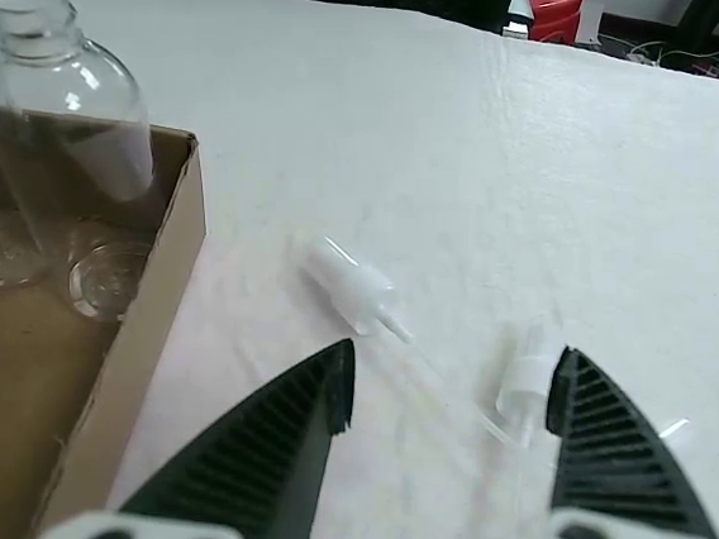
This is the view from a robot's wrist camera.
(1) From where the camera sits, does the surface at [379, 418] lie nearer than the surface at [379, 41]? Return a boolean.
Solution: True
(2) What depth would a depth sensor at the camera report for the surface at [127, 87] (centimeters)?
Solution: 16.3 cm.
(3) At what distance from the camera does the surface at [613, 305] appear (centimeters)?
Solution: 25.0 cm.
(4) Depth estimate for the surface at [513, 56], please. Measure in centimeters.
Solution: 36.6 cm.
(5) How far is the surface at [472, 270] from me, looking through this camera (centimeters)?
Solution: 25.2 cm.
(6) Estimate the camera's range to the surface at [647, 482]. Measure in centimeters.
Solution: 8.6 cm.
